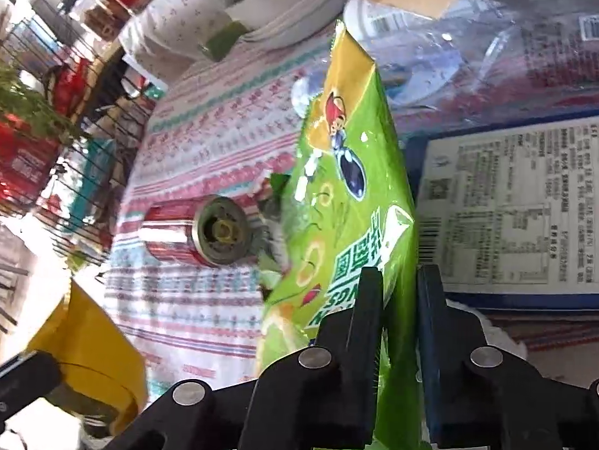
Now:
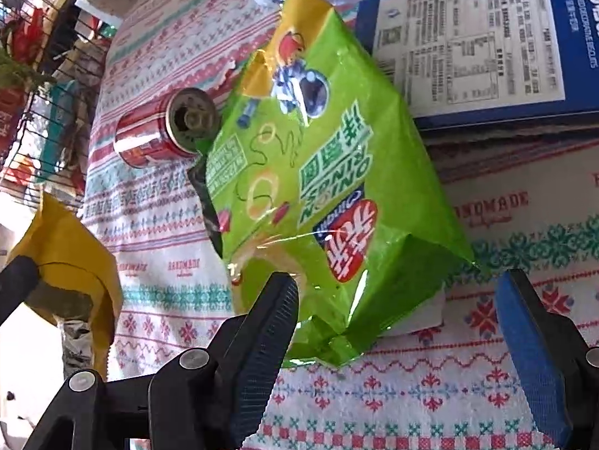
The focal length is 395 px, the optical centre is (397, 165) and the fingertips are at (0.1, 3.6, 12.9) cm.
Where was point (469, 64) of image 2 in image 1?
[519, 239]
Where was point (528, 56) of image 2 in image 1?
[585, 238]
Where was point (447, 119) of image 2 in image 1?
[489, 300]
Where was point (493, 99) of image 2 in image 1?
[542, 284]
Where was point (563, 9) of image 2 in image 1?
out of view
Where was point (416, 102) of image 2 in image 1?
[458, 275]
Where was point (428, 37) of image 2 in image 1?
[477, 198]
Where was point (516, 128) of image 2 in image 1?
[562, 315]
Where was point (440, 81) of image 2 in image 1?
[486, 255]
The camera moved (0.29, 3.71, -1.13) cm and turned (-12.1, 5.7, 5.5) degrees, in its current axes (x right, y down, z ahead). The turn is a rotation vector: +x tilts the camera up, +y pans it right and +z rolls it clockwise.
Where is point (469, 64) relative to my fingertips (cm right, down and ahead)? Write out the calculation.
Match in image 1: (519, 239)
Lens distortion: too large to triangulate
Estimated depth ≈ 16.4 cm
Right of the camera ≈ 3.1 cm
Down from the camera ≈ -4.4 cm
From the fingertips = (right, down, depth) − fingertips = (3.1, -4.4, 16.4) − (0.1, 3.6, 12.9) = (3.0, -8.0, 3.5) cm
Between the fingers? no
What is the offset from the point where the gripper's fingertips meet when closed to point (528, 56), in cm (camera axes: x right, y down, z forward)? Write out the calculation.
Match in image 1: (585, 238)
Lens distortion: too large to triangulate
Estimated depth ≈ 15.3 cm
Right of the camera ≈ 5.4 cm
Down from the camera ≈ -4.5 cm
From the fingertips = (right, down, depth) − fingertips = (5.4, -4.5, 15.3) − (0.1, 3.6, 12.9) = (5.3, -8.1, 2.4) cm
Between the fingers? no
